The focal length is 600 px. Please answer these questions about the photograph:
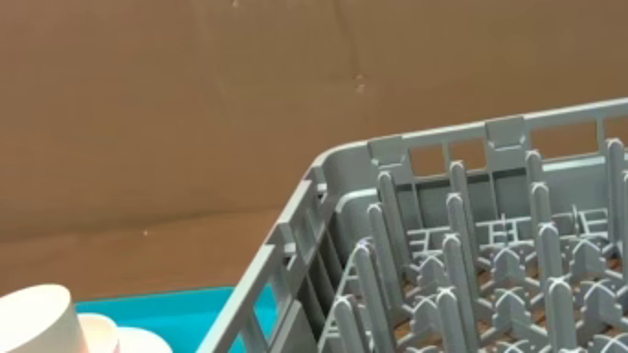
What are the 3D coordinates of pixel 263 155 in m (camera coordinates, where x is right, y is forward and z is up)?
(-0.054, 0.661, 0.022)

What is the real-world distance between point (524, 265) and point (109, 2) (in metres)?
0.488

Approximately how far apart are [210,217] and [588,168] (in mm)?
432

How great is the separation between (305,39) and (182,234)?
263mm

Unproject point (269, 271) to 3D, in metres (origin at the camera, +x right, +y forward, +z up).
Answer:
(-0.026, 0.347, -0.056)

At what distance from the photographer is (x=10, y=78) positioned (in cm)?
71.8

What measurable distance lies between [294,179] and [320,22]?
0.172m

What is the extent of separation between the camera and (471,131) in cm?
45.9

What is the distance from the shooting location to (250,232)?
0.643 meters

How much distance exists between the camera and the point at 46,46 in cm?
68.5

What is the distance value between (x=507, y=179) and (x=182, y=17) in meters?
0.363

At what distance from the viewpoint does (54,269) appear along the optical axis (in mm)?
694

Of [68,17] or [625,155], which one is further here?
[68,17]

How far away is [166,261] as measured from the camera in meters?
0.629

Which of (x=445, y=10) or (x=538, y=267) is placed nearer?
(x=538, y=267)

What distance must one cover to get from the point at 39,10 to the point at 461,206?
1.661 feet

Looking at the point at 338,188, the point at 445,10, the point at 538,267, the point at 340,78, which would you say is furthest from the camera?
the point at 340,78

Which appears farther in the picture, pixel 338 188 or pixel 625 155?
pixel 338 188

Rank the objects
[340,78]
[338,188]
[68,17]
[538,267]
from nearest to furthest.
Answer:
1. [538,267]
2. [338,188]
3. [340,78]
4. [68,17]

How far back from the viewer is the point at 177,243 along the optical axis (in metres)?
0.668

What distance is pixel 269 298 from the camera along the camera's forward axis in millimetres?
390

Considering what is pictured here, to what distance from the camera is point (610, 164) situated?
415mm

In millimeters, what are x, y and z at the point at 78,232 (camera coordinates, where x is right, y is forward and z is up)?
(-306, 789, -74)
